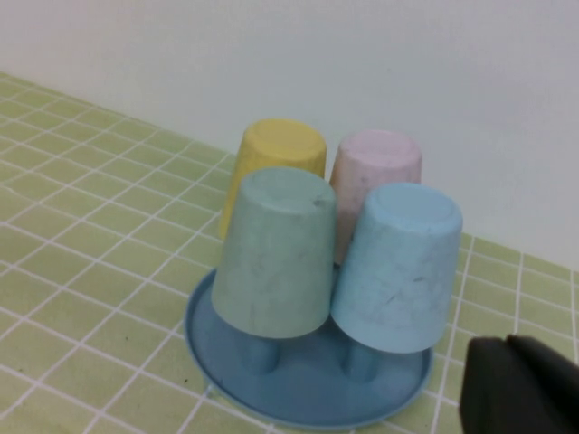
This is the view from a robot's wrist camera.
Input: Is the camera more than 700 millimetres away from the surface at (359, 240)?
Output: Nope
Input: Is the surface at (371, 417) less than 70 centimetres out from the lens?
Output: Yep
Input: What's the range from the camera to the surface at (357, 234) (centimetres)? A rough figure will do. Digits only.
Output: 33
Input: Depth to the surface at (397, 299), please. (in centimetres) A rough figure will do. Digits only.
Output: 32
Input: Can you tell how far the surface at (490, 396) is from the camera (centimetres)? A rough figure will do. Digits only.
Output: 9
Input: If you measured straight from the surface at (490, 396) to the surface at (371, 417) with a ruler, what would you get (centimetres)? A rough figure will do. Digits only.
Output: 30
